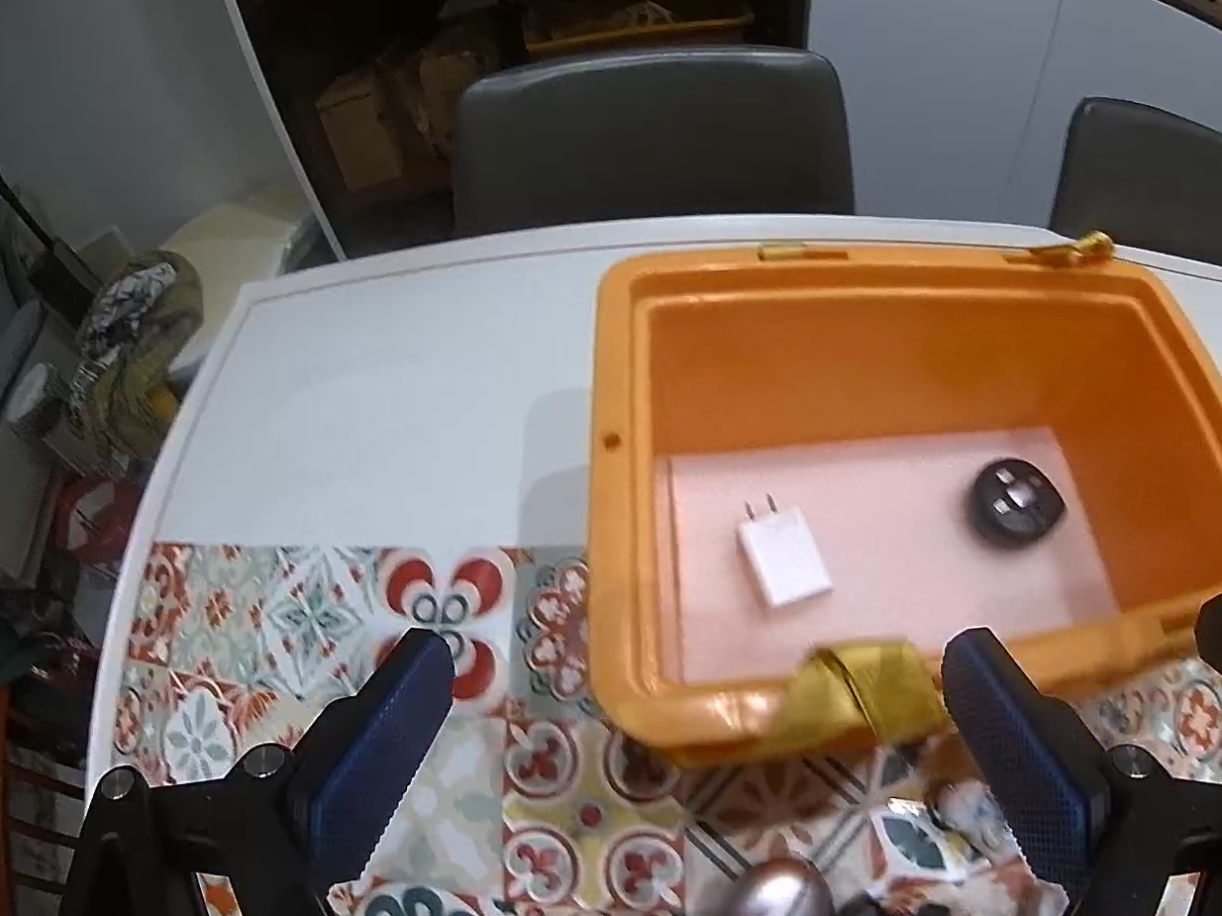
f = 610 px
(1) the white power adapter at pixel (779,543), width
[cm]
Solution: 3 centimeters
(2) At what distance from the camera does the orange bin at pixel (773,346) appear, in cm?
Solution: 28 centimeters
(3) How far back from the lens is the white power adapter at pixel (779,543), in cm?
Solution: 30 centimeters
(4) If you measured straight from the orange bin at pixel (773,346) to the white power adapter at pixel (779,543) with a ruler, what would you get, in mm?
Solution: 97 millimeters
